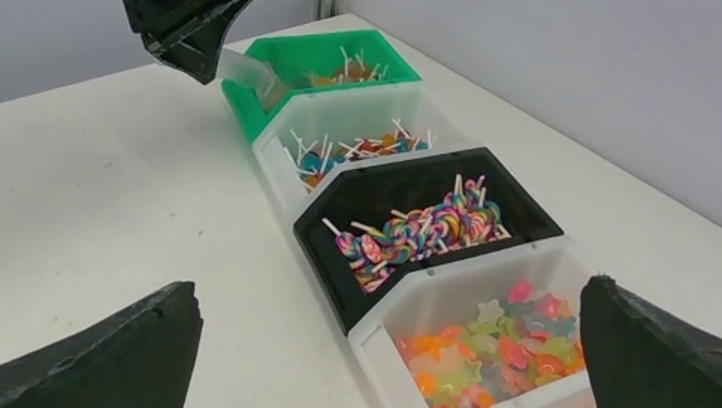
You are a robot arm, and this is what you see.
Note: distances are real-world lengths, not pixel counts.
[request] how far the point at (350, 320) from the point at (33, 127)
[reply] around 41.3 cm
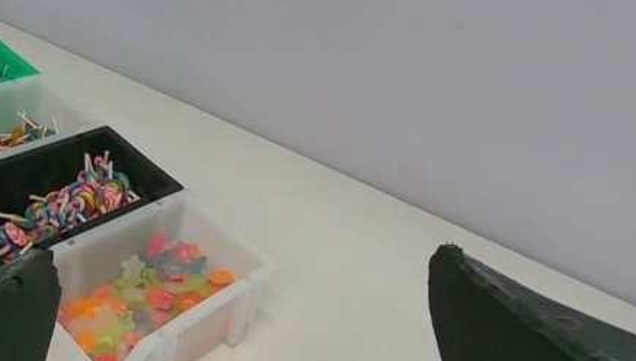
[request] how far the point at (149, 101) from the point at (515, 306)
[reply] around 77.4 cm
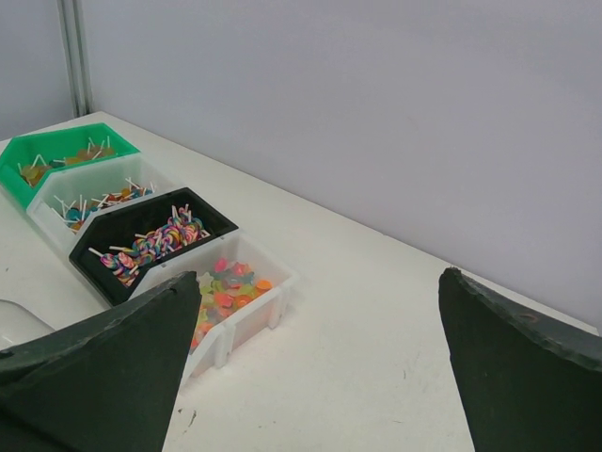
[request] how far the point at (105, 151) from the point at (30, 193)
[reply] around 15.9 cm
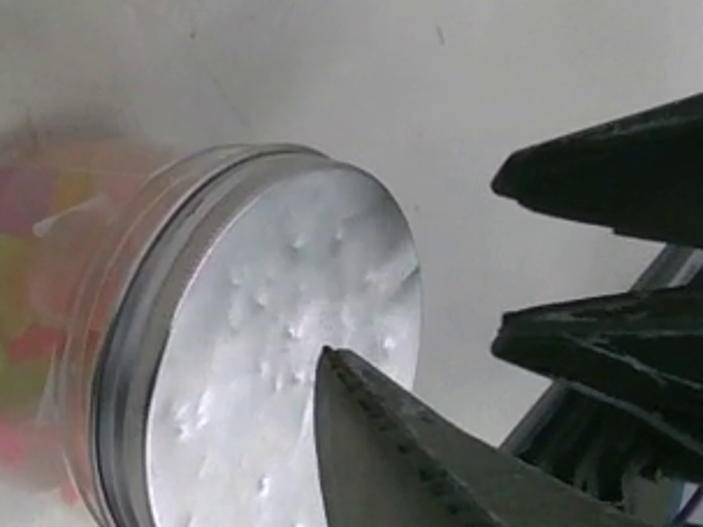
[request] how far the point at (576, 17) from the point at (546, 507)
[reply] around 38.9 cm
